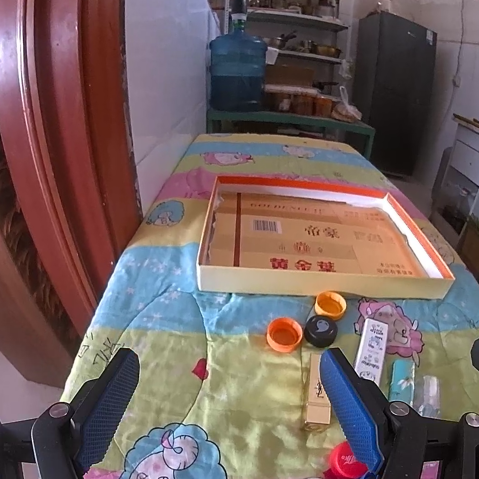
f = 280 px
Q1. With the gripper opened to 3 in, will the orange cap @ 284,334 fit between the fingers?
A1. yes

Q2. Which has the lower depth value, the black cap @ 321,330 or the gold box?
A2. gold box

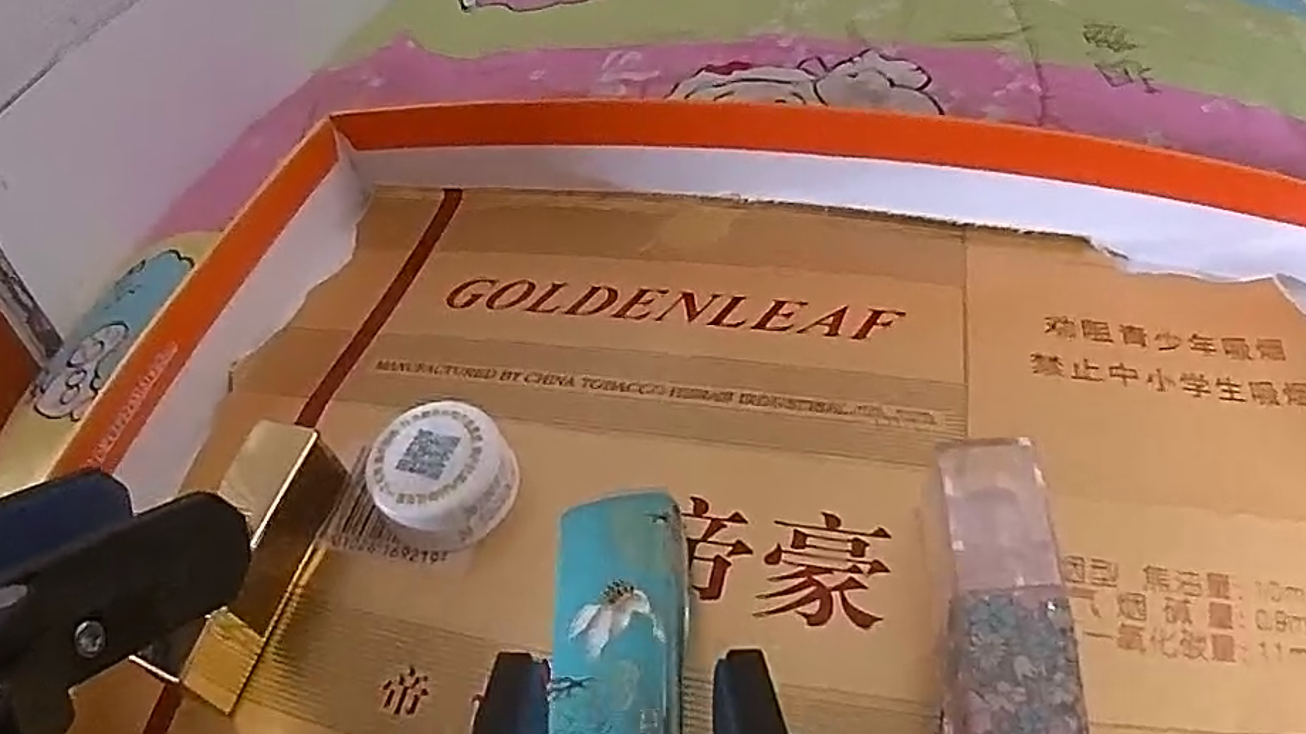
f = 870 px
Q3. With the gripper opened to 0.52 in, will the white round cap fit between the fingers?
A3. no

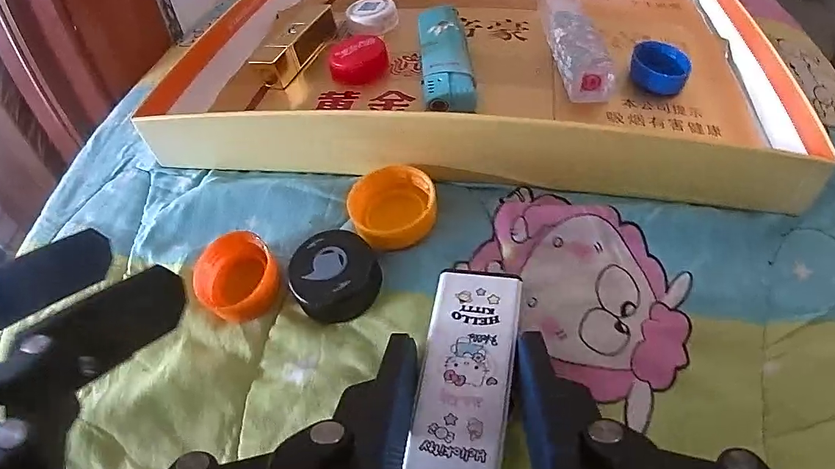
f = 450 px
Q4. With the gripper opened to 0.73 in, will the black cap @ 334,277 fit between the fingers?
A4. no

